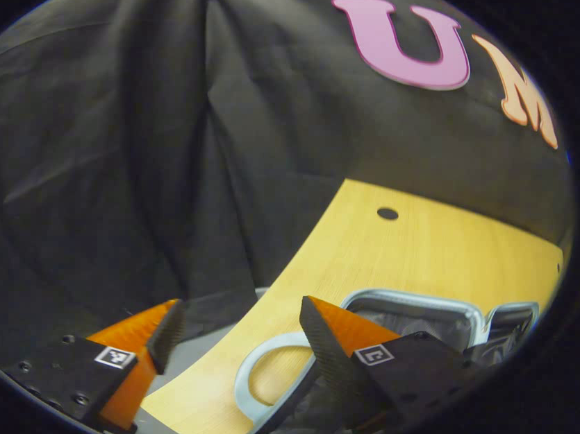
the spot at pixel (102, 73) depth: 277 millimetres
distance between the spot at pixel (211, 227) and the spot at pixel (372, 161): 505 millimetres
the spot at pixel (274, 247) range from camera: 793 millimetres
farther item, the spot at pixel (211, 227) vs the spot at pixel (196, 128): the spot at pixel (211, 227)
